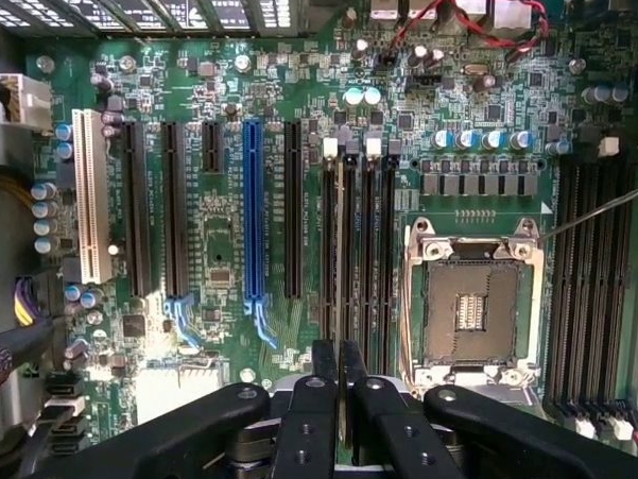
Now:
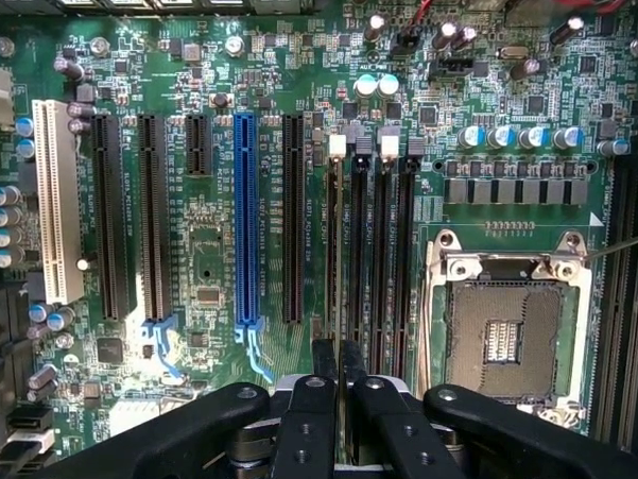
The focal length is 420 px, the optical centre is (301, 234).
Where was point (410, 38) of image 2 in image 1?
[389, 59]
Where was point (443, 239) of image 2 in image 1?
[419, 225]
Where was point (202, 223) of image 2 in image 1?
[214, 214]
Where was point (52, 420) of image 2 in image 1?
[83, 388]
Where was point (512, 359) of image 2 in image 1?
[479, 327]
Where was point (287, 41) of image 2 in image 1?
[286, 60]
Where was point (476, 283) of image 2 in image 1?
[447, 262]
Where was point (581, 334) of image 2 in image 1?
[536, 304]
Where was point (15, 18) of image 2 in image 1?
[54, 40]
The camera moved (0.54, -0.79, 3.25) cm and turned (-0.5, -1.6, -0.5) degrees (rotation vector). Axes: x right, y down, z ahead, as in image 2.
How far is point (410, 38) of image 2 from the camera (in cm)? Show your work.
Same point in image 1: (389, 59)
Lens distortion: small
With the camera's turn undone = (389, 59) rotated by (0.5, 1.6, 0.5) degrees = (403, 54)
Parallax in y = 54 − 38 = 16 px
Pixels from centre = 54 − 234 = -180 px
Depth = (focal length × move down − pixels from centre × move ahead) / parallax = (420 × (-0.79) − (-180) × 3.25) / 16 = (-331.8 − (-585)) / 16 = 253.2 / 16 = 15.8 cm
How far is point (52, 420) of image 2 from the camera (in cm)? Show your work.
Same point in image 1: (83, 388)
Lens distortion: small
With the camera's turn undone = (83, 388) rotated by (0.5, 1.6, 0.5) degrees = (97, 380)
Parallax in x = 97 − 52 = 45 px
Pixels from centre = 97 − 301 = -204 px
Depth = (focal length × move right − pixels from centre × move ahead) / parallax = (420 × 0.54 − (-204) × 3.25) / 45 = (226.8 − (-663)) / 45 = 889.8 / 45 = 19.8 cm
